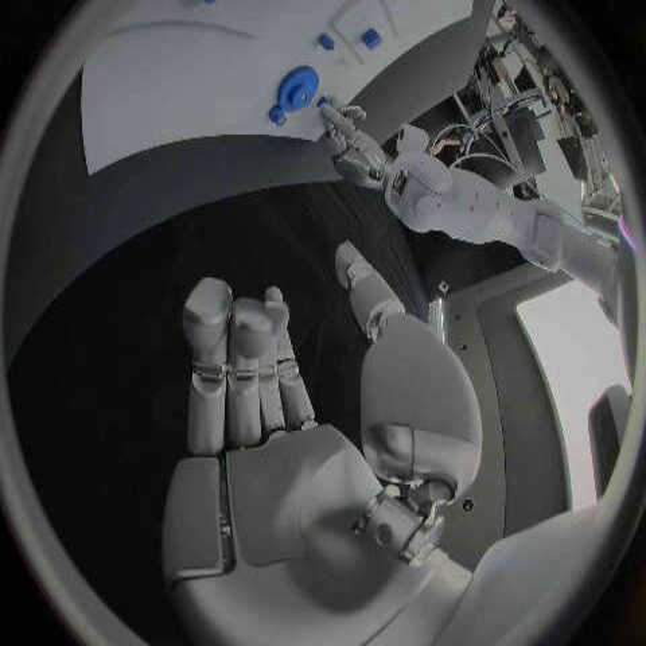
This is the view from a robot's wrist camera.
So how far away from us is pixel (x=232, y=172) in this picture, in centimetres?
Pixel (x=232, y=172) sits about 25.5 cm away.
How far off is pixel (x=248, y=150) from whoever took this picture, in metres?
That's 0.232 m.
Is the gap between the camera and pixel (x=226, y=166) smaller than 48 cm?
Yes.
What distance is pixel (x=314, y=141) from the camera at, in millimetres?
It's 332 mm away.
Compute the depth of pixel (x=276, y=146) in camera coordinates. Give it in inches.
Pixel (x=276, y=146) sits about 10.7 in away.
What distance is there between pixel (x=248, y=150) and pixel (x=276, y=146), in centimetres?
Around 6.6 cm.
